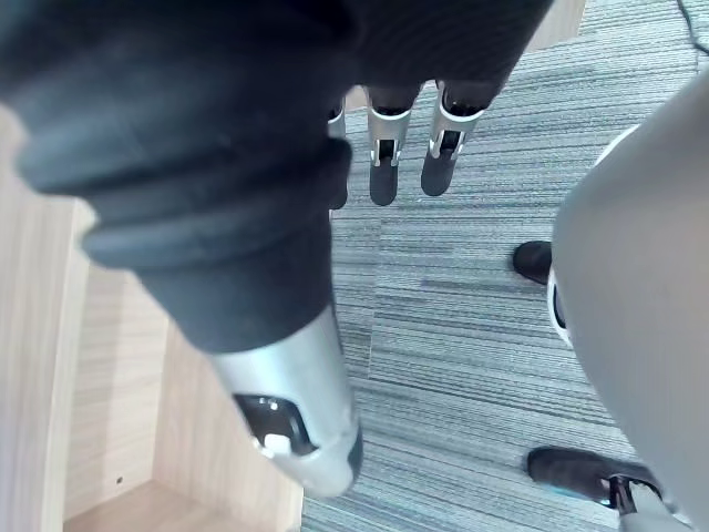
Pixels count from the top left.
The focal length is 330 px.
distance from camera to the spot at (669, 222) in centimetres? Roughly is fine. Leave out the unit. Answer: 11
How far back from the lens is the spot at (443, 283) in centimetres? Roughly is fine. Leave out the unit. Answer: 61
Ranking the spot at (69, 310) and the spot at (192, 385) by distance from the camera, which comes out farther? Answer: spot at (192, 385)
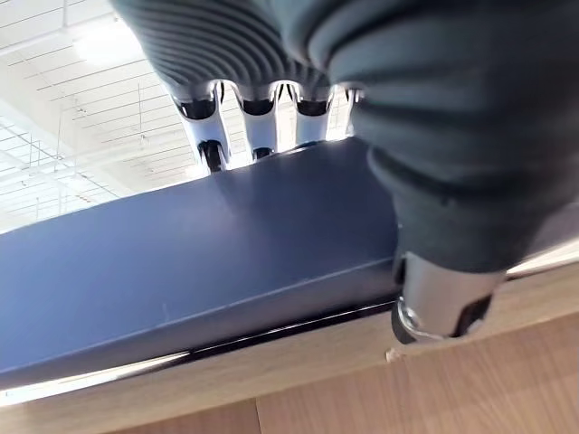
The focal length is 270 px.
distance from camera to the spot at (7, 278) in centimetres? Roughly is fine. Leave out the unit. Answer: 11
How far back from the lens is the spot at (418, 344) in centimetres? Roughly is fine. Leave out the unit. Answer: 10
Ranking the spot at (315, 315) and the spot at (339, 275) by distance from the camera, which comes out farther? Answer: spot at (315, 315)
